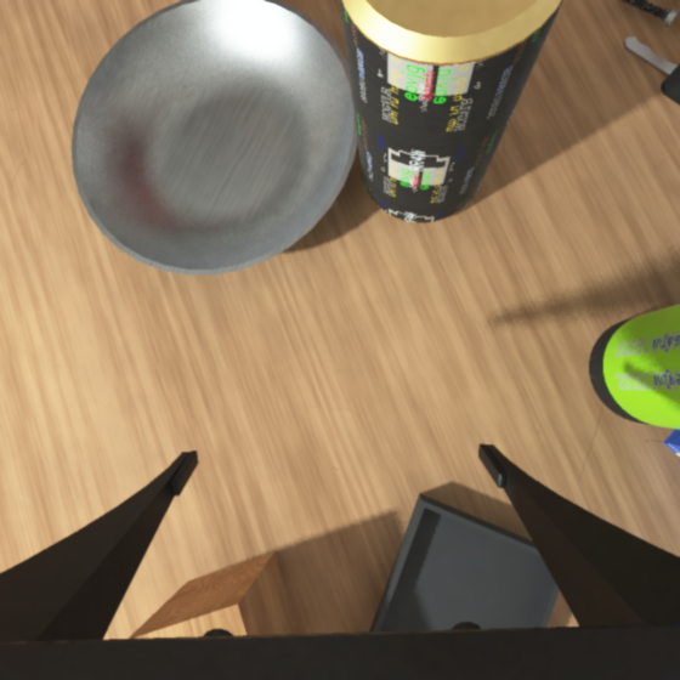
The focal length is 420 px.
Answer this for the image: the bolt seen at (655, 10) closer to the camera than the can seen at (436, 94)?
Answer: No
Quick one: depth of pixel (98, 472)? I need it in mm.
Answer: 237
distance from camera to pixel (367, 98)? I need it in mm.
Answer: 147
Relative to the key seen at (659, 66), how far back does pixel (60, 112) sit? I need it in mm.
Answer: 43
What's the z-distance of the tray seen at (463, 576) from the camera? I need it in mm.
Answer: 206
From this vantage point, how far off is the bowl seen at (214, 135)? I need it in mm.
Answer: 248
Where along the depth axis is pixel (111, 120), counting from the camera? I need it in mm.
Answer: 242
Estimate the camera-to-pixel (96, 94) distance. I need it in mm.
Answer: 235
